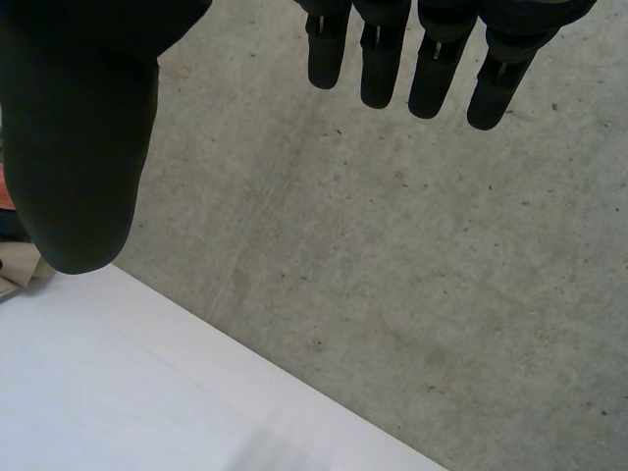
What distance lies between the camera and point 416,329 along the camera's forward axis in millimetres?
647

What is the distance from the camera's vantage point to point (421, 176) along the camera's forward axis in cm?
63.9

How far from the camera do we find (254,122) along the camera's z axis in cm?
70.8

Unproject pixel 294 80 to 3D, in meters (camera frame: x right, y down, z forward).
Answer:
(-0.028, -0.270, 0.688)

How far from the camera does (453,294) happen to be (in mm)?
631

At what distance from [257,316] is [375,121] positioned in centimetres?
40.7

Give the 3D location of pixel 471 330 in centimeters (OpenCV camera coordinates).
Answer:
(26.1, 15.9, 62.5)

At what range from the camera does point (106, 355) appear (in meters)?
0.508

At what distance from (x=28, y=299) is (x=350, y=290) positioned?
0.485 m

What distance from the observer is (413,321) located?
0.648 metres

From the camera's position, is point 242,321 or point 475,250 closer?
point 475,250

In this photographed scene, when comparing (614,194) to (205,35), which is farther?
(205,35)

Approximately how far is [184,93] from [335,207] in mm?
368

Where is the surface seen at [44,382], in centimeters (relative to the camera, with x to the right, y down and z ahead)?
(-29.2, 16.4, 42.0)

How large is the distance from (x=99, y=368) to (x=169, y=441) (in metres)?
0.134

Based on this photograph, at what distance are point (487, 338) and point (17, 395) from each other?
0.626 m

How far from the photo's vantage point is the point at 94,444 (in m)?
0.377

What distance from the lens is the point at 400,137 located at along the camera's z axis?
646 mm

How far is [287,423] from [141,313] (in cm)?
30.4

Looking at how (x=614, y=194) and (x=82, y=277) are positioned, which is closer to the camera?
(x=614, y=194)

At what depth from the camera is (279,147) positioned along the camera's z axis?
69.9 cm
